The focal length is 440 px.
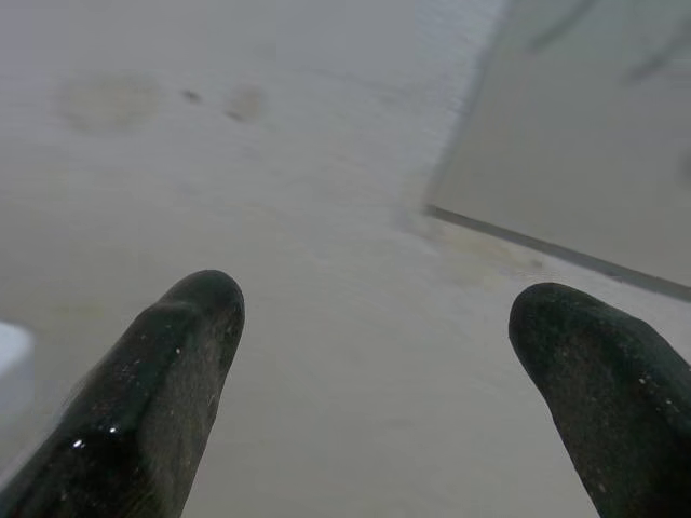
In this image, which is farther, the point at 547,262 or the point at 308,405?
the point at 308,405

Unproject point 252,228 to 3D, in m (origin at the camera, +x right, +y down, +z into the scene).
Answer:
(-0.077, -0.021, 0.335)

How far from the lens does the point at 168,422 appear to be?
6.5 cm

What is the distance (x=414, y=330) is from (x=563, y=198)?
0.490 feet

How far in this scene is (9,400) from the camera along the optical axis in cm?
24.2

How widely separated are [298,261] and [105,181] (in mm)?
159

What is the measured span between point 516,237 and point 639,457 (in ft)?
0.882

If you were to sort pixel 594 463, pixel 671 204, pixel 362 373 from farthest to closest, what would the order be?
pixel 362 373, pixel 671 204, pixel 594 463

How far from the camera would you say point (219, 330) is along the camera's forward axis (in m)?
0.085

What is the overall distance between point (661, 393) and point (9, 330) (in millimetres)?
326

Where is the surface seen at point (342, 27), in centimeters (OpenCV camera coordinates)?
(-0.6, -14.5, 27.6)

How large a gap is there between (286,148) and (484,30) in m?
0.148

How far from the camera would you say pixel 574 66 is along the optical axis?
270 millimetres

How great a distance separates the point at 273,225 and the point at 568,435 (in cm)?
27.5

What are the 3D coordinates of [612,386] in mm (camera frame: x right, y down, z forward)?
(41, 21, 69)

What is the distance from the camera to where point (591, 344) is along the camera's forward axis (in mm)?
75

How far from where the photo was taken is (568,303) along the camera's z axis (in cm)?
8.6

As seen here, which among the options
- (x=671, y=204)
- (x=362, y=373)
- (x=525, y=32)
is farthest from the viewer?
(x=362, y=373)

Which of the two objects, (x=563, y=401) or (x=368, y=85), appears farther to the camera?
(x=368, y=85)

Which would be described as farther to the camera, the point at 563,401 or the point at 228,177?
the point at 228,177

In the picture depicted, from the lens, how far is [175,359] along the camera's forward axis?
66 millimetres

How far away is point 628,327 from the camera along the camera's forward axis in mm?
74

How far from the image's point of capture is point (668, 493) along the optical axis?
0.060m
